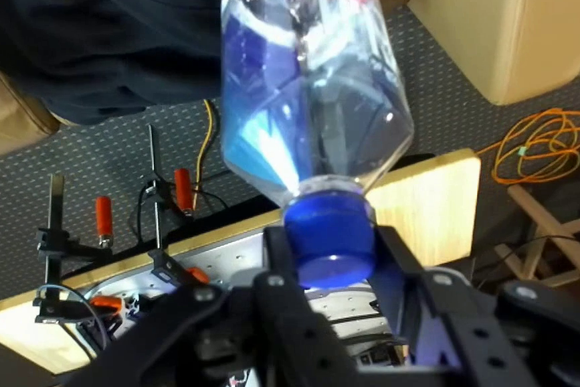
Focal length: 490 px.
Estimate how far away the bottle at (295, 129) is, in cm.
18.1
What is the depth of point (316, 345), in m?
0.094
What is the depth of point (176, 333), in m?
0.104
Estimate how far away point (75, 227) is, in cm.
164.7
